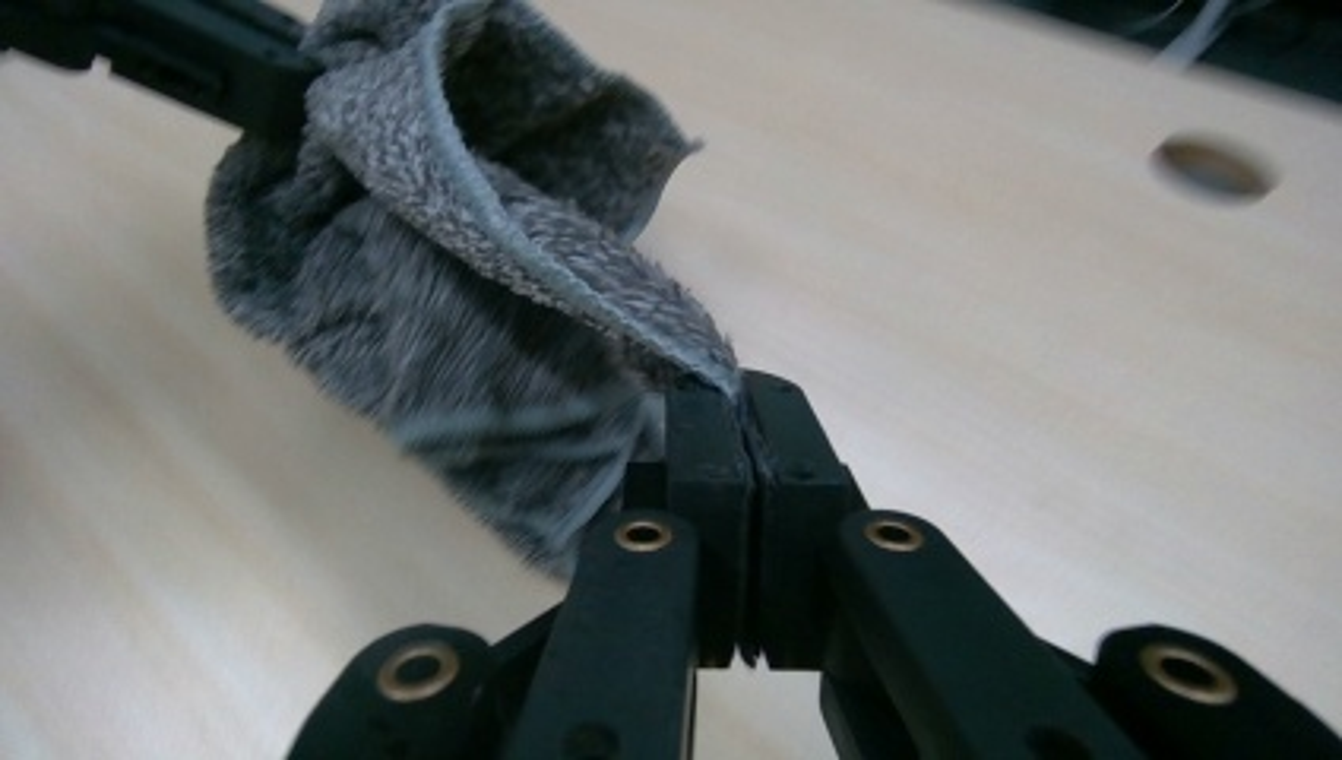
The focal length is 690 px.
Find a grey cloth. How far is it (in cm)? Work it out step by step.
Pixel: (352, 261)
Opposite edges: (361, 409), (627, 82)
Span in the image = sqrt((627 - 361)**2 + (409 - 82)**2) = 422 px
Actual span ~ 11.4 cm
Depth = focal length * actual span / span in the image = 690 * 11.4 / 422 = 18.6 cm
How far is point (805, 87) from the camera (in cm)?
35.9
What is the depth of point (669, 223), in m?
0.295
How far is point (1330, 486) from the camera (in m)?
0.222
